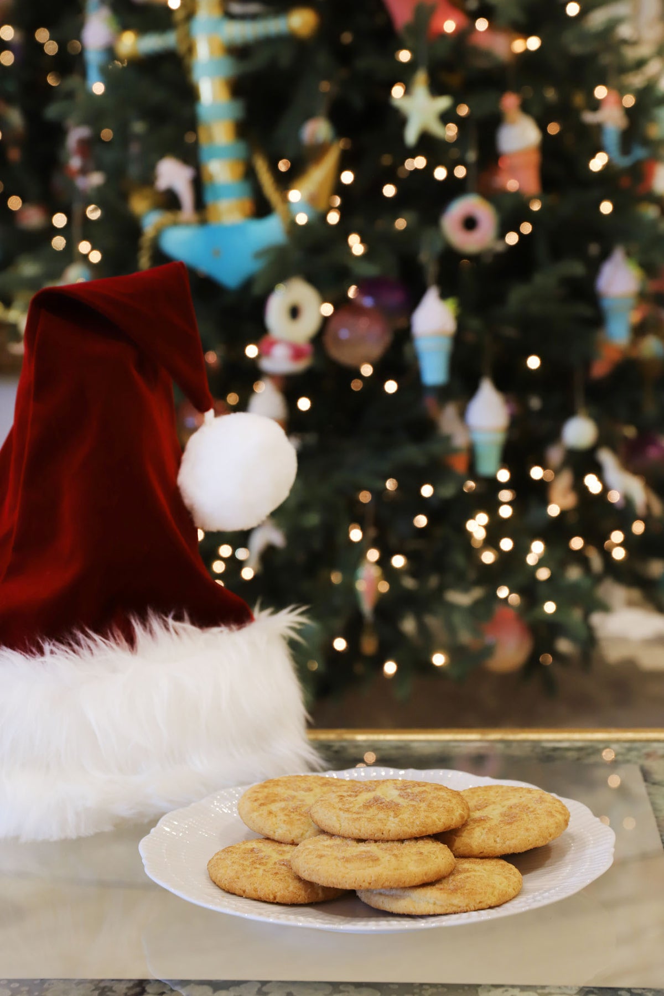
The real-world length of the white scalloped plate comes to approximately 0.28 m.
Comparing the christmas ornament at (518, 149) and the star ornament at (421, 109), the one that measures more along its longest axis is the christmas ornament.
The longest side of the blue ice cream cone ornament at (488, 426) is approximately 0.11 m.
